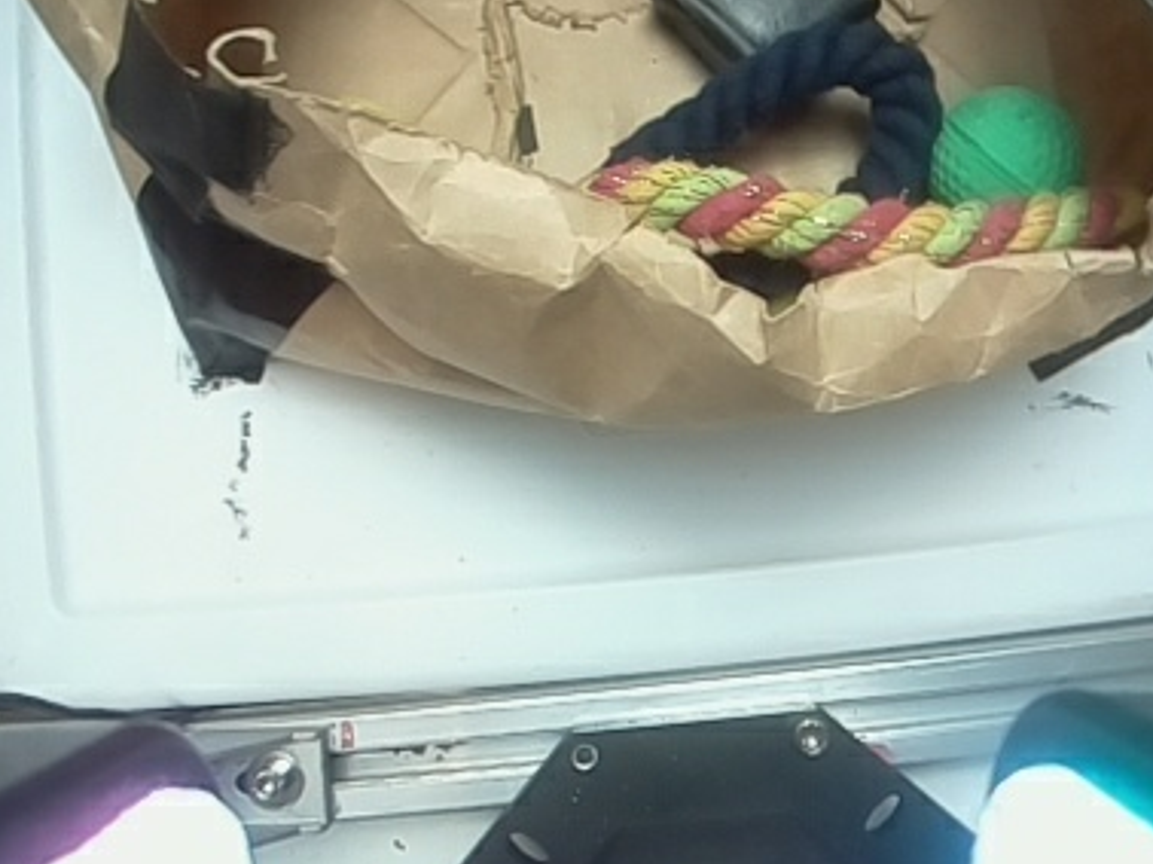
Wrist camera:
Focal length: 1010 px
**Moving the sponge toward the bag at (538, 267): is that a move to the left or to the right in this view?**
left

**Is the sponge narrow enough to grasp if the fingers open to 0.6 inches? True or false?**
False.

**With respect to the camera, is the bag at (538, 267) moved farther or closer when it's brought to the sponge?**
farther

